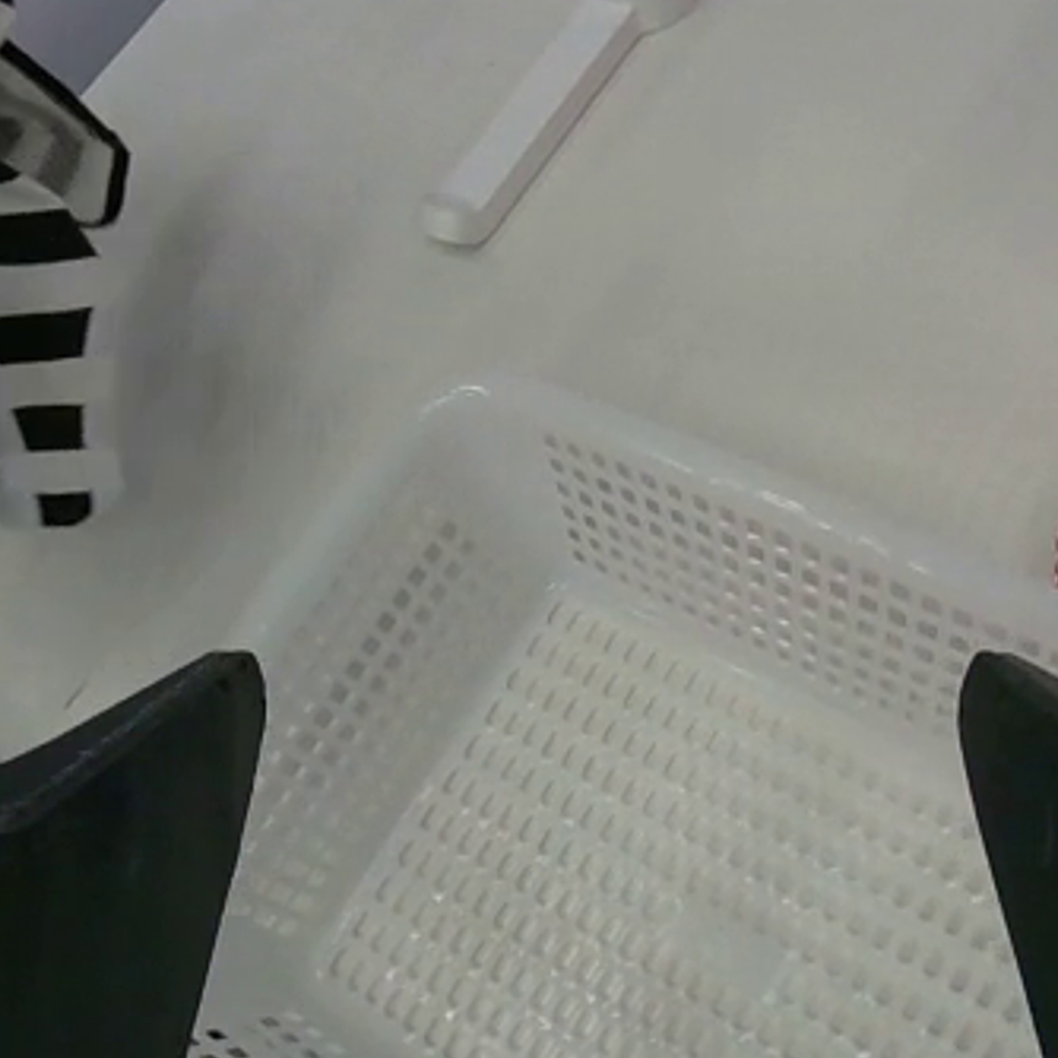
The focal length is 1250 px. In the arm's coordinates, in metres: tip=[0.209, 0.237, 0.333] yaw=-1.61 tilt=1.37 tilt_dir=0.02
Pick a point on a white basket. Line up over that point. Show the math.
White basket: pixel (612, 967)
Going straight down, the gripper lands at: (876, 1008)
Gap right in the image ≈ -0.092 m
Gap up in the image ≈ 0.017 m
Image right, in the arm's axes = (cos(yaw), sin(yaw)) = (cos(-1.61), sin(-1.61)) = (-0.039, -0.999)
Image up, in the arm's axes = (-sin(yaw), cos(yaw)) = (0.999, -0.039)
Move = gap right * image right + gap up * image up = -0.092 * (-0.039, -0.999) + 0.017 * (0.999, -0.039) = (0.021, 0.091) m
Goal = tip + move = (0.209, 0.237) + (0.021, 0.091) = (0.230, 0.328) m
Length of the move = sqrt(0.021^2 + 0.091^2) = 0.093 m
Already lined up (within 0.02 m)? 0.093 >= 0.02, so no
